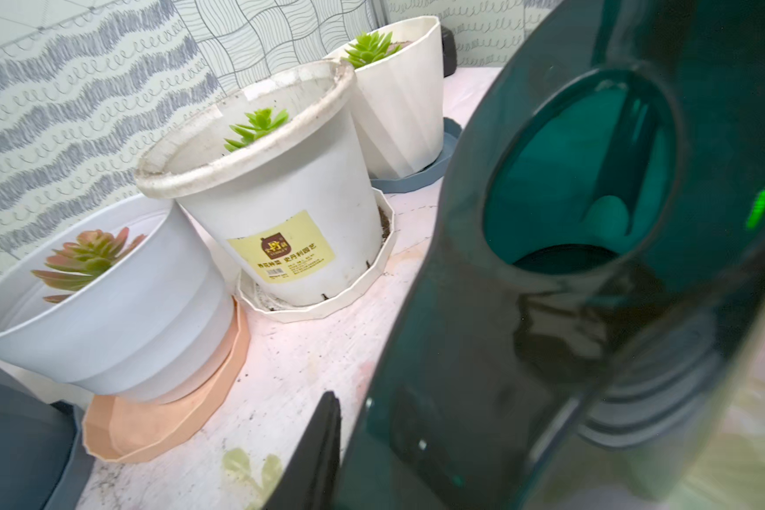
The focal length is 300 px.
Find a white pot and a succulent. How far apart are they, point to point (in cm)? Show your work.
White pot: at (130, 339), depth ~ 17.8 cm
Succulent: at (83, 258), depth ~ 19.3 cm
Offset in the image plane ~ 6.2 cm
Depth offset = 19.3 - 17.8 = 1.5 cm
Straight-line distance = sqrt(offset in the image plane**2 + depth offset**2) = sqrt(6.2**2 + 1.5**2) = 6.4 cm
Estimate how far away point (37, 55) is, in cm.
41.3
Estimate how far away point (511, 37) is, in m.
0.522
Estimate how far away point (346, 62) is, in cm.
20.7
